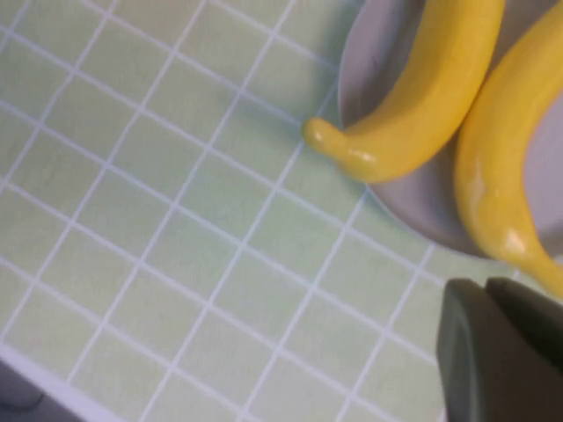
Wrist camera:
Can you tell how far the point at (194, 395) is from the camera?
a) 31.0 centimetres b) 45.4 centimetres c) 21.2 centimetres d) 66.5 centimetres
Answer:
a) 31.0 centimetres
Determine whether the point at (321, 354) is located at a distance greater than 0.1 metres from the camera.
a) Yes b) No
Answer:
a) Yes
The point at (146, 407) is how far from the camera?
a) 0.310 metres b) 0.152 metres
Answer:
a) 0.310 metres
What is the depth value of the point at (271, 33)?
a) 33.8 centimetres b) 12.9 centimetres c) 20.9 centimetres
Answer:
a) 33.8 centimetres
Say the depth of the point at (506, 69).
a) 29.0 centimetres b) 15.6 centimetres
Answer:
a) 29.0 centimetres
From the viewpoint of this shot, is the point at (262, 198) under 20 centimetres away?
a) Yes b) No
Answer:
b) No
